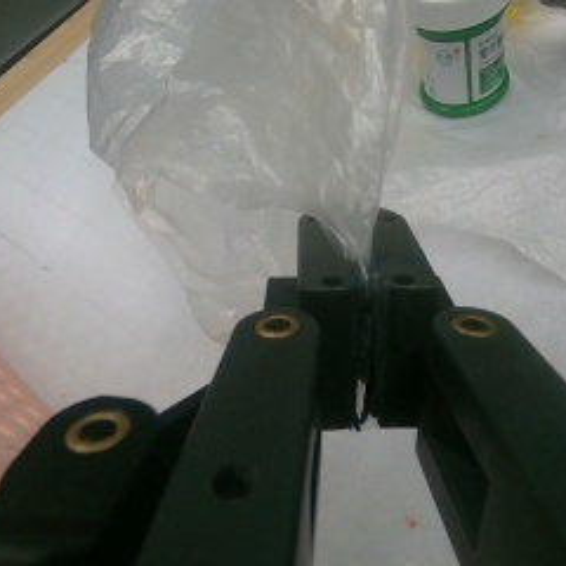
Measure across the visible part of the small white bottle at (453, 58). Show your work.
Physical span ≈ 3.4 cm
Endpoints: (420, 58), (503, 58)
Span in the image = 503 − 420 = 83 px
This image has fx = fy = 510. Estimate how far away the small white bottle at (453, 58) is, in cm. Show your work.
Distance = focal length × physical span / span in the image = 510 × 3.4 / 83 = 20.9 cm
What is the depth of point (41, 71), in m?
0.40
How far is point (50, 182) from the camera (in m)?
0.29
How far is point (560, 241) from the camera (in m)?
0.18
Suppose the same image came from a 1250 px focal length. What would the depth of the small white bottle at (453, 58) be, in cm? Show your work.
Distance = focal length × physical span / span in the image = 1250 × 3.4 / 83 = 51.2 cm
